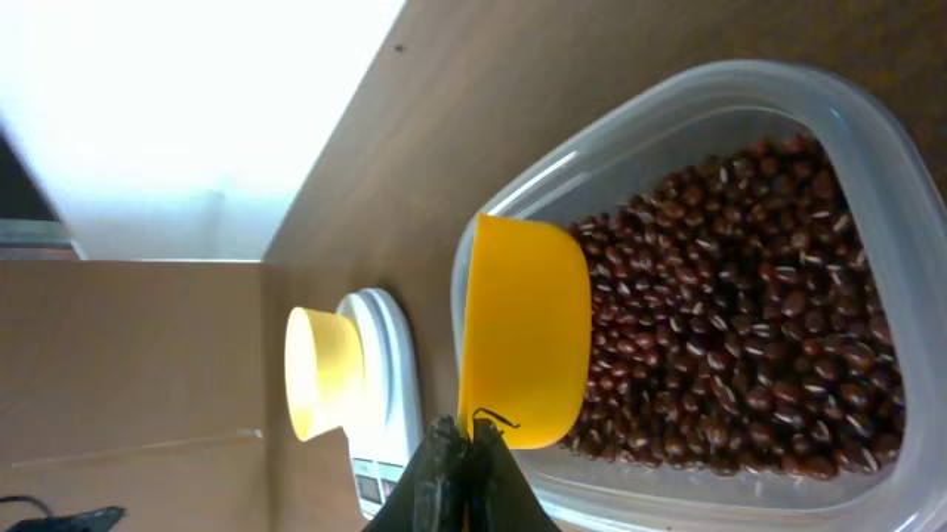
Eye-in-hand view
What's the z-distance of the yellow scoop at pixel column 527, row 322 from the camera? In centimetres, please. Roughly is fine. 11 cm
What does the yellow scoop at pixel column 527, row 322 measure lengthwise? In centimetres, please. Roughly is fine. 6 cm
